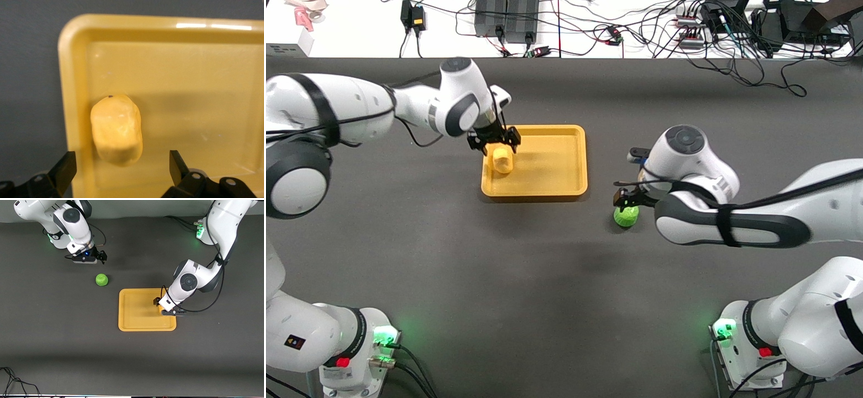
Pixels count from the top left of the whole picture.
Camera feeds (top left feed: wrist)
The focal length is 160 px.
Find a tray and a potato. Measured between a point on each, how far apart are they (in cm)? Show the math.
Tray: at (173, 28), depth ≈ 19.1 cm
Potato: at (117, 129), depth ≈ 17.3 cm
Gap across the image ≈ 13.3 cm
Depth gap = 19.1 − 17.3 = 1.8 cm
Straight-line distance = √(gap across the image² + depth gap²) = √(13.3² + 1.8²) = 13.4 cm
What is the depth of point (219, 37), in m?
0.210
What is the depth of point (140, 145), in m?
0.191
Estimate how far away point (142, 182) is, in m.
0.244
